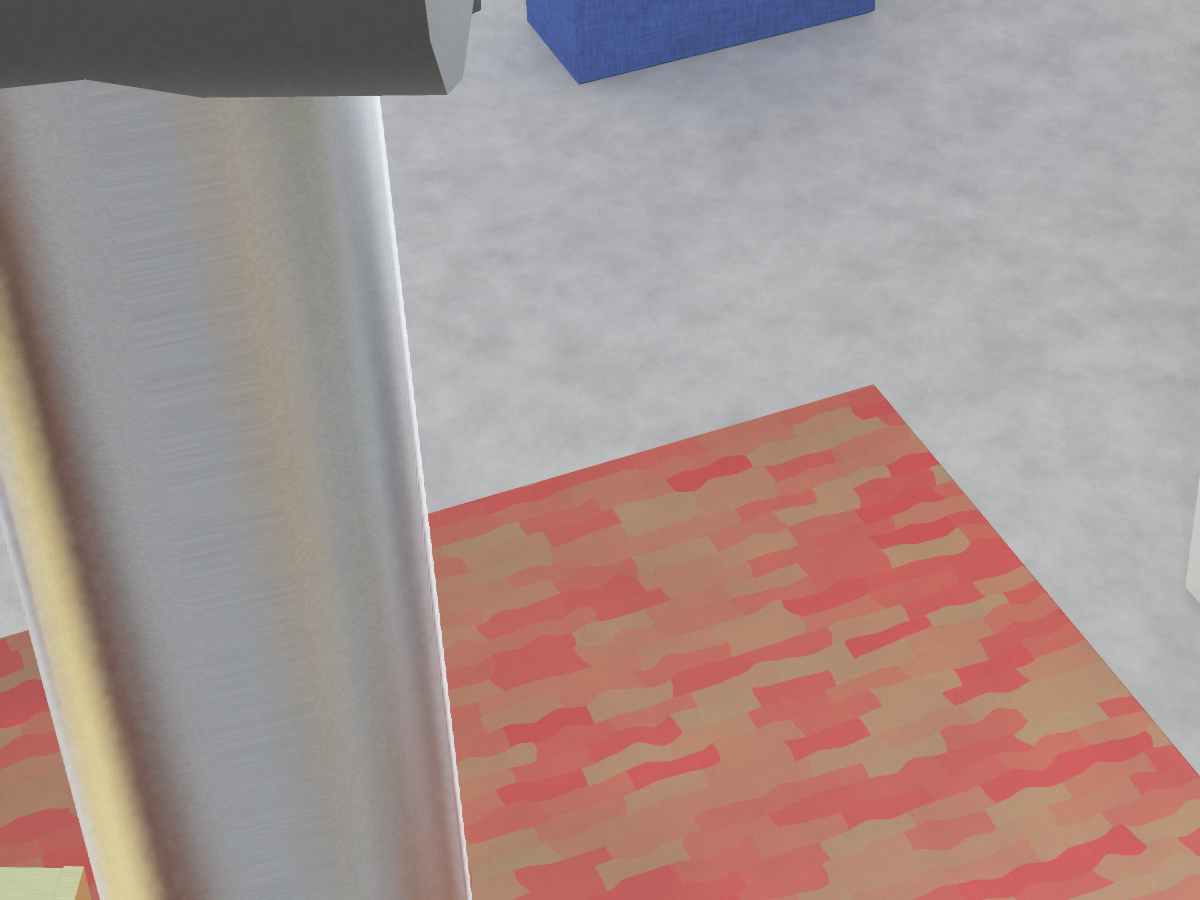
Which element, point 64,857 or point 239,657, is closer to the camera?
point 239,657

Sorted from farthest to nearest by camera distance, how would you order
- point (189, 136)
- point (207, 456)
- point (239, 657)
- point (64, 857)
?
1. point (64, 857)
2. point (239, 657)
3. point (207, 456)
4. point (189, 136)

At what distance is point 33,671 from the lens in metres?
1.315

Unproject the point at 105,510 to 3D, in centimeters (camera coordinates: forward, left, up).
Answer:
(47.8, 8.7, -1.1)

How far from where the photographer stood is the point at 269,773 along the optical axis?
52.6cm

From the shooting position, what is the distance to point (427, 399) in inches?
116.50

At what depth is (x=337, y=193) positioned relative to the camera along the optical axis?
453 mm

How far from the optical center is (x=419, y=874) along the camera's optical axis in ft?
1.876

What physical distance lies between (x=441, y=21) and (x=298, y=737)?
16.7 centimetres

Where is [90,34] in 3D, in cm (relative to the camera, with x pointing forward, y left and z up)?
(39.6, 7.4, 6.0)

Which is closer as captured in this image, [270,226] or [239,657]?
[270,226]

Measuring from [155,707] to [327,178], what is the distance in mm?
120

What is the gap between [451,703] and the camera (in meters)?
1.287

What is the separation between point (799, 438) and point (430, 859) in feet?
2.868

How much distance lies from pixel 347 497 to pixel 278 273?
0.057 m

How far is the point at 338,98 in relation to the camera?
1.457 ft

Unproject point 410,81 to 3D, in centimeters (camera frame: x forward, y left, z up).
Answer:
(41.2, 2.9, 5.6)

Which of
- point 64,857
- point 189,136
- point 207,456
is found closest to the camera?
point 189,136

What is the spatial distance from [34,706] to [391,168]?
2.079 metres

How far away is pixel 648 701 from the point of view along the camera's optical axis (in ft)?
4.211

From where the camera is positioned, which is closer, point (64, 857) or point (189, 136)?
point (189, 136)

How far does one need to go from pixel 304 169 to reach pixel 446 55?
38 mm

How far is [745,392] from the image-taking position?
294.8 cm
